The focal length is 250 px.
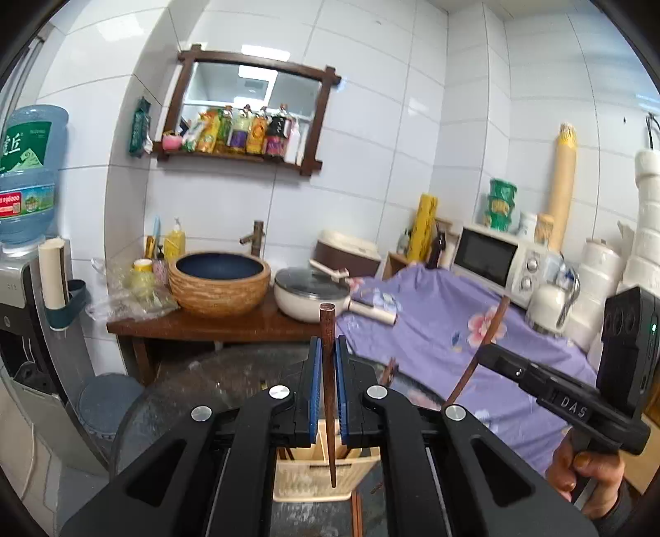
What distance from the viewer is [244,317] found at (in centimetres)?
84.0

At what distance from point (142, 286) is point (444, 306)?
1160 mm

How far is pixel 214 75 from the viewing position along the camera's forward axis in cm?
78.1

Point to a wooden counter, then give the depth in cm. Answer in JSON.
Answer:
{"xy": [230, 323], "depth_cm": 78.0}

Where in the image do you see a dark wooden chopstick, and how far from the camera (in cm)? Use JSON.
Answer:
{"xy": [328, 326], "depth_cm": 11.8}

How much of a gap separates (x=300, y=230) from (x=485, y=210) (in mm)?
944

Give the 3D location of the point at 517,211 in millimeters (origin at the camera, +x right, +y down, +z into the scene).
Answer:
(1021, -361, 1060)

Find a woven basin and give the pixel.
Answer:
(220, 281)

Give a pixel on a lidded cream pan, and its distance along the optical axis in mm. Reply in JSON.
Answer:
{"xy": [309, 293], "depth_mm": 847}

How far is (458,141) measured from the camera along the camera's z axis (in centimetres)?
114.0

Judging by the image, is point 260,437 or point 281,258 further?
point 281,258

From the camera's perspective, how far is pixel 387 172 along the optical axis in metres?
1.253

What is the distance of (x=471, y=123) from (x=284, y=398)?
5.007 feet

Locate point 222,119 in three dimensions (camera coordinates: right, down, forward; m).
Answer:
(-0.436, -0.641, 0.817)

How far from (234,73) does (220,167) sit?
47.1 cm

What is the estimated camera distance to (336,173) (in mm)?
1163

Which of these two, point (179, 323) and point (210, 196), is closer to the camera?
point (179, 323)

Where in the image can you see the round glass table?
(198, 397)

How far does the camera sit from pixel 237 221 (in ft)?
3.520

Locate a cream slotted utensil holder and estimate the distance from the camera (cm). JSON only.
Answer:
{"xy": [317, 475], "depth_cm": 25.4}

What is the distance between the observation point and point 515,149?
1.014 m

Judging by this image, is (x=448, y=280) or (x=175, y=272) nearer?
(x=175, y=272)

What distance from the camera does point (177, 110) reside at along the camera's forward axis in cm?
76.4
